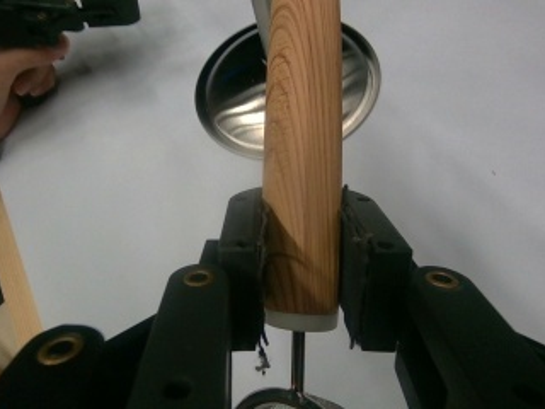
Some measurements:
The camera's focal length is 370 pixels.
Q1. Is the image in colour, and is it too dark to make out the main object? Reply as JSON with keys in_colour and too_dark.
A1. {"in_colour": true, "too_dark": false}

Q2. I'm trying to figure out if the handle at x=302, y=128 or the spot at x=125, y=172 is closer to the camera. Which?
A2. The handle at x=302, y=128

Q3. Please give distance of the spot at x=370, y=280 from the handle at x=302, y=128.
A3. 4.3 centimeters

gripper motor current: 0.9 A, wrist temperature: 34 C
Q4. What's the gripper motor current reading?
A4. The gripper motor current is 0.9 A.

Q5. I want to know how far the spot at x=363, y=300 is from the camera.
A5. 7.9 centimeters

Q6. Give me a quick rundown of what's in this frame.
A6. A black gripper is holding a wood-grain handle with a pale end cap and a metal loop at its end. Behind it, a shiny round metal dish or utensil head sits on a plain white-grey surface. Part of a hand shows at the upper left with something black next to it, and there's a light wooden edge at the left.

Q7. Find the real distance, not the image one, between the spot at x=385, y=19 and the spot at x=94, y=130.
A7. 26.5 centimeters

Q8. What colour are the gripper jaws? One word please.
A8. Black

